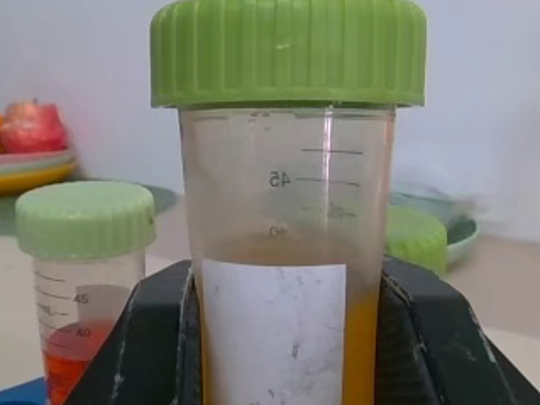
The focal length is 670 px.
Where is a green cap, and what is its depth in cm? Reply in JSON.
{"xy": [285, 43], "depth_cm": 7.1}
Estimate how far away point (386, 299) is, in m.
0.08
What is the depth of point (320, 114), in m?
0.07
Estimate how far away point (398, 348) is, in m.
0.08
